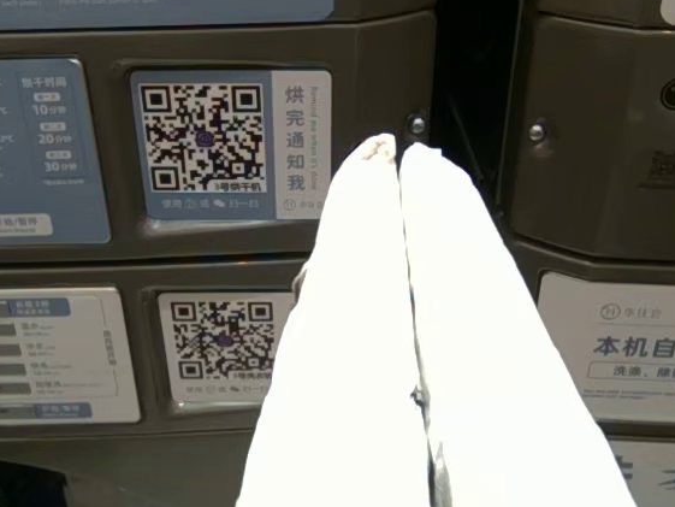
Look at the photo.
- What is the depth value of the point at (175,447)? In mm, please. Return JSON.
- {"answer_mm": 530}
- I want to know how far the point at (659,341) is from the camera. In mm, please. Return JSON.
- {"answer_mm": 472}
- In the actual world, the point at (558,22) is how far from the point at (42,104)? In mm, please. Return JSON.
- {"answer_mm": 261}
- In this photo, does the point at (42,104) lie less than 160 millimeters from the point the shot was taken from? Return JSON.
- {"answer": false}
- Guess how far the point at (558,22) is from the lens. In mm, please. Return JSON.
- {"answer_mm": 393}
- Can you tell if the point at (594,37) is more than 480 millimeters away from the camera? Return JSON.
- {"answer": false}
